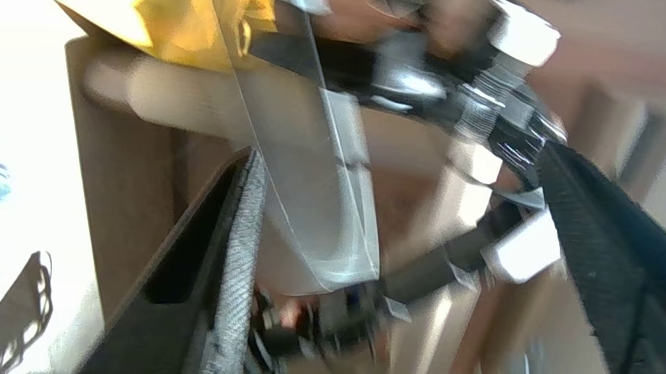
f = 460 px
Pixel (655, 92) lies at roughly 38.1 inches from the camera.
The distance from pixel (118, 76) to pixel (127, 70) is 0.8 inches.
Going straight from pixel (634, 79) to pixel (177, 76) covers 37.3 inches.
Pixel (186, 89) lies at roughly 32.3 inches from the camera.
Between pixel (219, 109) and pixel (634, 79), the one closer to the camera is pixel (219, 109).
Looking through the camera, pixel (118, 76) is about 33.2 inches away.
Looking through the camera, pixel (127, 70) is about 33.0 inches away.
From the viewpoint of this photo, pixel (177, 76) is 32.3 inches away.
